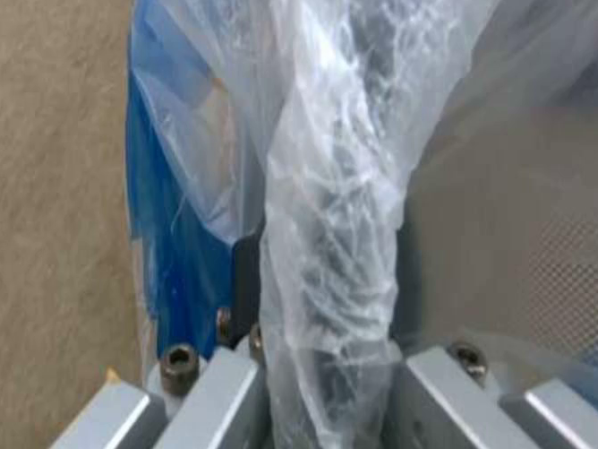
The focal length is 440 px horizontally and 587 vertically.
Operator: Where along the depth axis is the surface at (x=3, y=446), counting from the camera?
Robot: ~30.1 cm.
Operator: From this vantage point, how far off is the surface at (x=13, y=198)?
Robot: ~34.3 cm.
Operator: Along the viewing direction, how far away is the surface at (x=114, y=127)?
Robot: ~38.2 cm.
